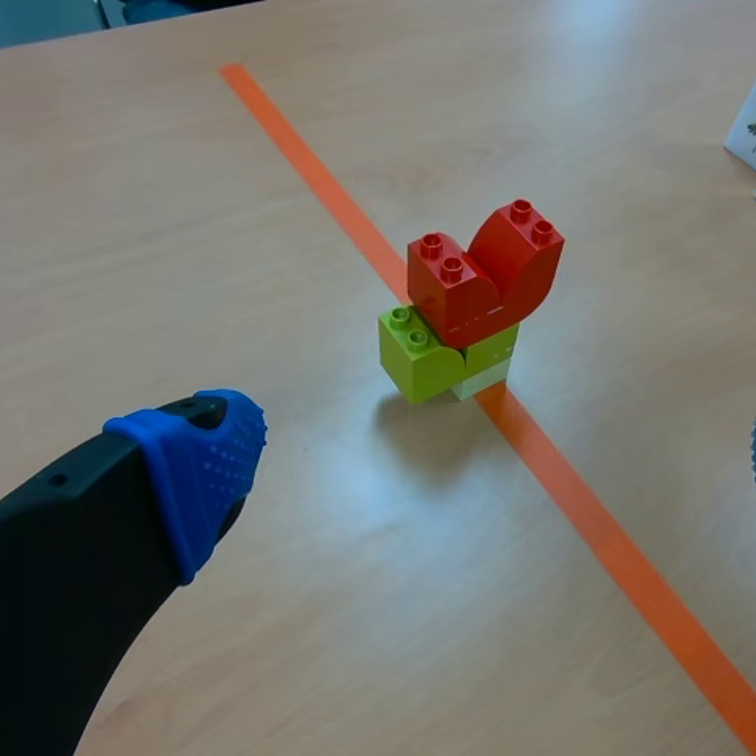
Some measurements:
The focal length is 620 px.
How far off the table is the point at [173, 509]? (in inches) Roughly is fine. About 8 inches
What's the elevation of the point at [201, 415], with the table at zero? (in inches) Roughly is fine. About 8 inches
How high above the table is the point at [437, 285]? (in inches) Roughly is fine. About 4 inches
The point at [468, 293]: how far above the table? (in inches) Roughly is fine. About 3 inches
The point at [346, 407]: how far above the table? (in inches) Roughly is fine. About 0 inches
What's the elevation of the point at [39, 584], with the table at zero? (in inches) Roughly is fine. About 8 inches
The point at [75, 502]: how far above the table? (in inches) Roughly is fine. About 8 inches
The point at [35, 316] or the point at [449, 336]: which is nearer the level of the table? The point at [35, 316]
